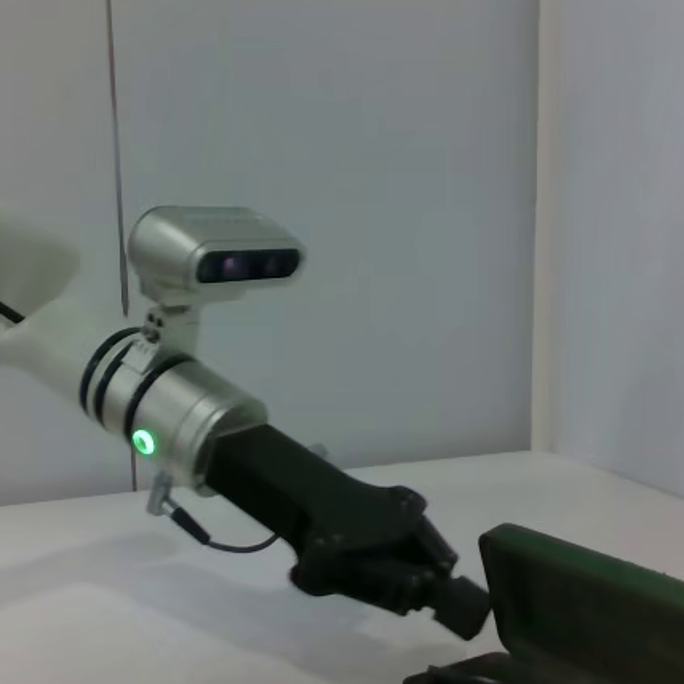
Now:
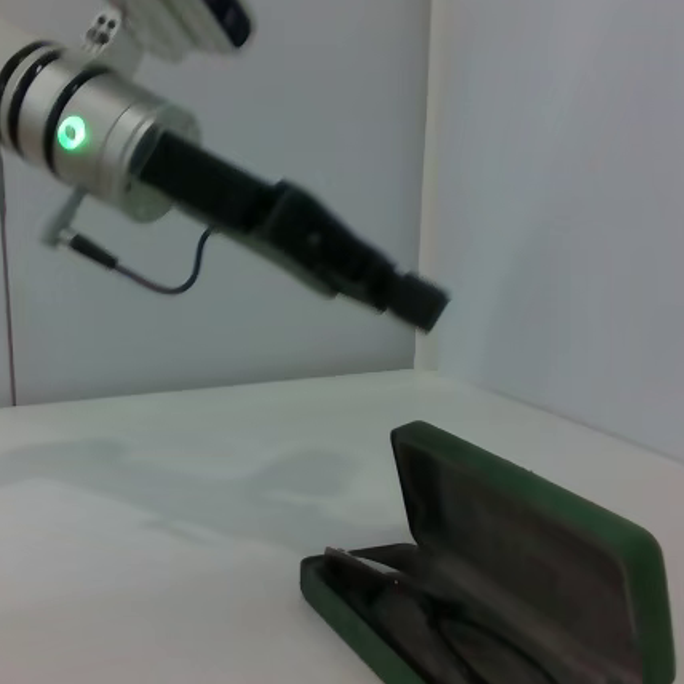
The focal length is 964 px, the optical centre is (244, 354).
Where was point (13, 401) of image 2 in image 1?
[134, 487]
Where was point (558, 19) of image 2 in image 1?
[670, 103]
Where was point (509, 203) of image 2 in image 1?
[625, 283]
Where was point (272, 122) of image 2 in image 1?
[381, 209]
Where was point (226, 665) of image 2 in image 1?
out of view
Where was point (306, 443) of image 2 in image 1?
hidden
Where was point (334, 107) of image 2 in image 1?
[443, 193]
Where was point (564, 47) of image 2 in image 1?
[678, 129]
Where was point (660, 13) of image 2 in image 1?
out of view
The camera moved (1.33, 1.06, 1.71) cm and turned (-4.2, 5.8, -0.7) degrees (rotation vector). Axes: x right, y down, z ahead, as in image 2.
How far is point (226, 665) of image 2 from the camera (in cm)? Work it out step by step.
Same point in image 1: out of view, so can't triangulate
Estimated depth ~ 43.5 cm
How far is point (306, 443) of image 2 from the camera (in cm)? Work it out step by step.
Same point in image 1: hidden, so can't triangulate
Estimated depth ~ 74.7 cm
